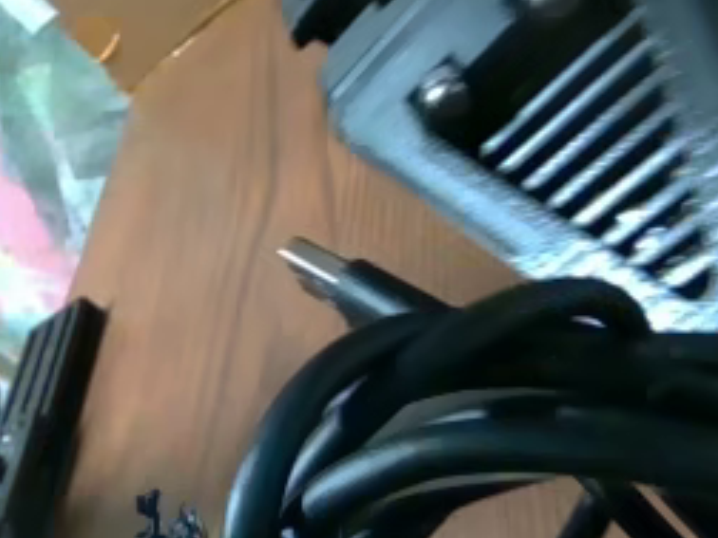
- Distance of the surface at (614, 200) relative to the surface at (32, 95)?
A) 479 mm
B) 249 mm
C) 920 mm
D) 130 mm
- C
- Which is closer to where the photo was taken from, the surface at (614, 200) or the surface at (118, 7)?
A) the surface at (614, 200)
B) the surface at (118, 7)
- A
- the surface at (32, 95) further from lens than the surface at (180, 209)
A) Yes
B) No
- A
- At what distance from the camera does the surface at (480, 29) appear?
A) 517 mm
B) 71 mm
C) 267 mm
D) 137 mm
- D
